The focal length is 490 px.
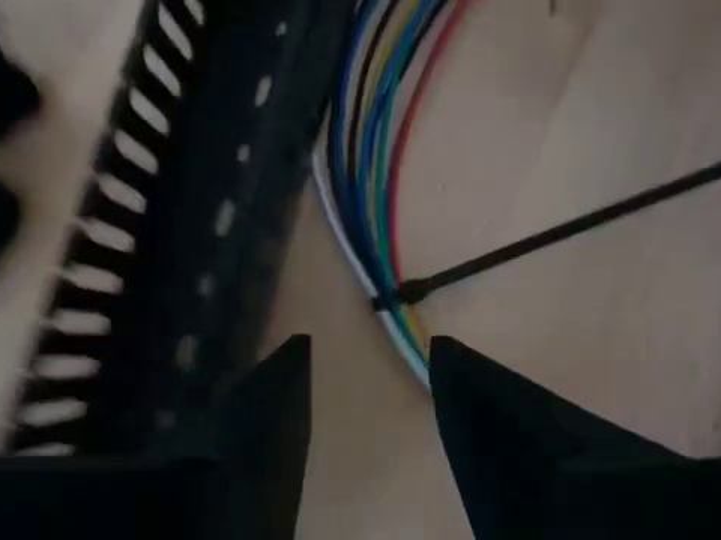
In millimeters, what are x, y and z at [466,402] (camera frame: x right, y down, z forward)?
(18, 23, 86)

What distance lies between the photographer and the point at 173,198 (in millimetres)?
173

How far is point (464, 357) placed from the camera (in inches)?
3.72

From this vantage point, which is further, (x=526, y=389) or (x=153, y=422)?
(x=153, y=422)

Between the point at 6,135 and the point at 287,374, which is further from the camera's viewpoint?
the point at 6,135

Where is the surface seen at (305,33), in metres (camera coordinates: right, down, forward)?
(-0.021, -0.088, 0.180)

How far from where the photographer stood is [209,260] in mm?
169

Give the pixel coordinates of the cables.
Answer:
[376, 165]

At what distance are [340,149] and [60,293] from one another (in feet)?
0.364

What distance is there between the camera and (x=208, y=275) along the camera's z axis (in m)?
0.169

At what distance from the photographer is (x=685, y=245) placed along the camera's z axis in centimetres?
17.4

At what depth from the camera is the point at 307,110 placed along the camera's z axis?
0.588ft

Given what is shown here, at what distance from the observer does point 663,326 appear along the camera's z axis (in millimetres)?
170

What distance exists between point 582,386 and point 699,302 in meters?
0.050

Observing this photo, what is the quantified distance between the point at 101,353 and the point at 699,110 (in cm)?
23.0

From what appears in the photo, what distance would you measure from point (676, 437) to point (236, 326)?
0.151m

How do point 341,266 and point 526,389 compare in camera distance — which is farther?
point 341,266

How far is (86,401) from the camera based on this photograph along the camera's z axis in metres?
0.158
